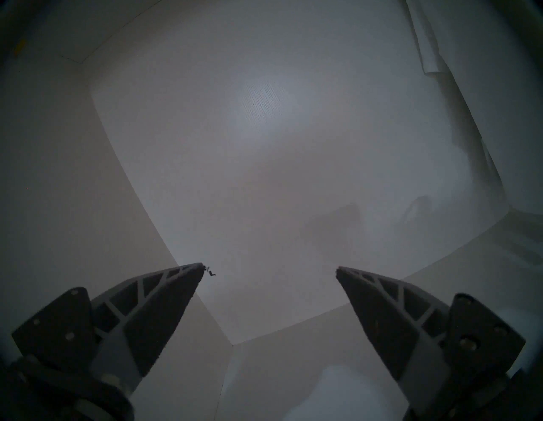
Comparing the spot at (232, 44) with the spot at (365, 294), the object at greater depth is the spot at (232, 44).
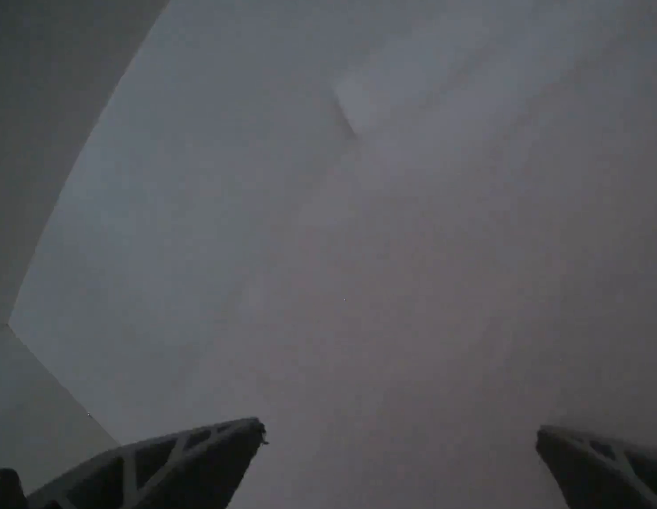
Comparing the spot at (323, 52) with the spot at (183, 238), the object at greater depth is the spot at (183, 238).
